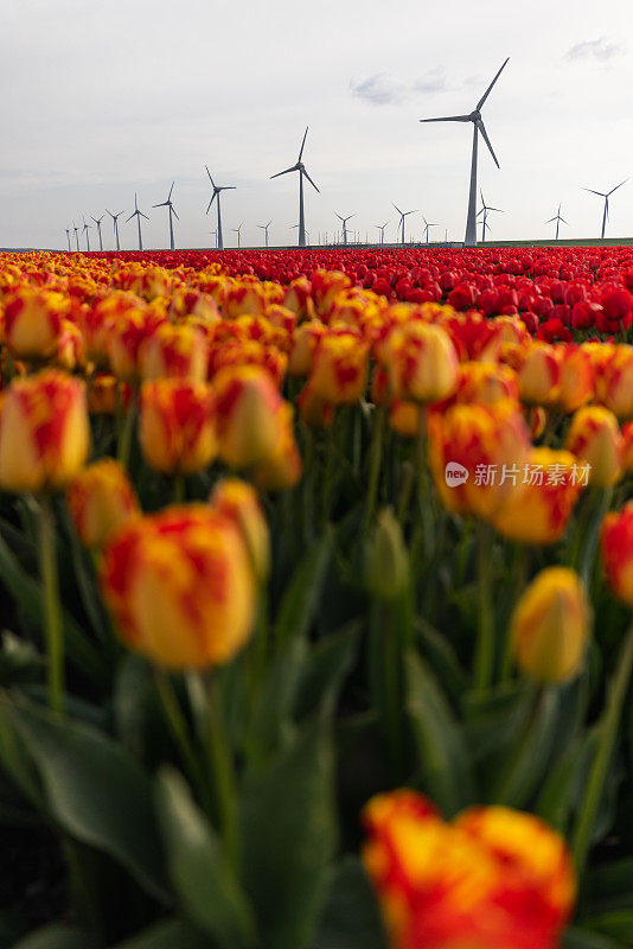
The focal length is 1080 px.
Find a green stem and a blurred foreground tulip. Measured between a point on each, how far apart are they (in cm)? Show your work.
Green stem: at (51, 606), depth ≈ 53.2 cm
Blurred foreground tulip: at (180, 587), depth ≈ 41.4 cm
Difference in the image plane ≈ 8.1 cm
Depth difference = 53.2 - 41.4 = 11.8 cm
Distance = √(difference in the image plane² + depth difference²) = √(8.1² + 11.8²) = 14.3 cm
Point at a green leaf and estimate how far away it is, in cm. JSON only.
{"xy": [438, 739], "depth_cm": 51.8}
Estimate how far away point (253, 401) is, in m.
0.571
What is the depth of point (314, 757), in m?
0.491
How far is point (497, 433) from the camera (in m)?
0.569
